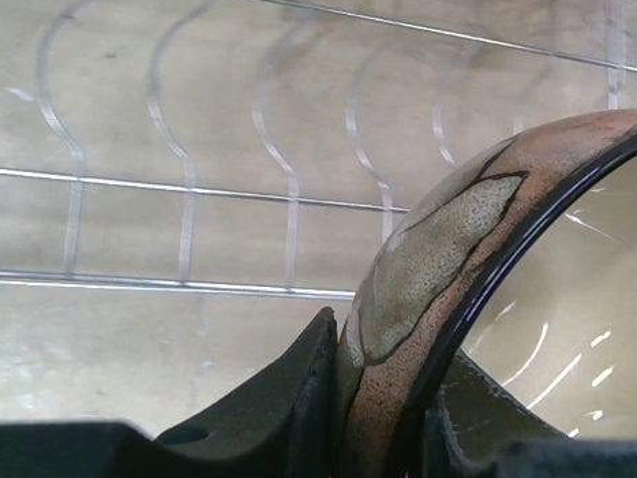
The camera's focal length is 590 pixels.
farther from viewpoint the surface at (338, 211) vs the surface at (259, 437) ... The surface at (338, 211)
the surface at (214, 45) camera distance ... 28.3 cm
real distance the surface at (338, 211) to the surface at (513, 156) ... 19.0 cm
